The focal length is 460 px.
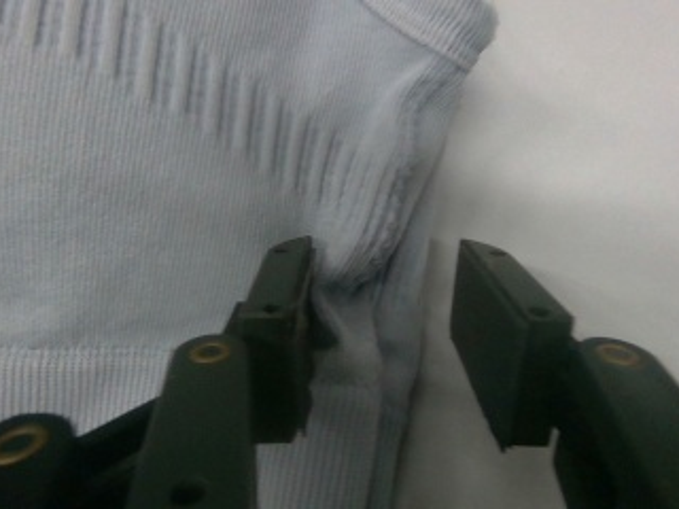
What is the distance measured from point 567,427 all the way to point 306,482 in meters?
0.051

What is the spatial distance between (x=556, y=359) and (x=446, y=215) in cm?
5.2

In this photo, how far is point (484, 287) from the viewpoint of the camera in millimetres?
85

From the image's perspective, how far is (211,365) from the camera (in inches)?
2.67

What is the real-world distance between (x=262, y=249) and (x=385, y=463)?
65 mm

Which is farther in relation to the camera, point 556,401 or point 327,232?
point 327,232

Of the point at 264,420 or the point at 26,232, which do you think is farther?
the point at 26,232

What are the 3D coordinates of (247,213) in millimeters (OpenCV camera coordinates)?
(-26, -12, 130)

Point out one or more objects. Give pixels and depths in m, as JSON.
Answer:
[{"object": "garment", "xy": [102, 160], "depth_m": 0.119}]

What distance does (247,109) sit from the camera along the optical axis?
0.426 ft

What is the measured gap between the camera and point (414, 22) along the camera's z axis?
11.3 cm

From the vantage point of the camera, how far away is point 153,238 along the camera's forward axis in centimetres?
12.3

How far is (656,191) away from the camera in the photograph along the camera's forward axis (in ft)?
0.403

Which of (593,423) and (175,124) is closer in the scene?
(593,423)

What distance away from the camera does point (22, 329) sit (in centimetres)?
11.5

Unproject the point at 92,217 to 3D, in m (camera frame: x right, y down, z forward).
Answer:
(-0.064, -0.010, 0.119)

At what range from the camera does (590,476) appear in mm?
62

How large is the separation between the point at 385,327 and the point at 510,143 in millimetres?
67
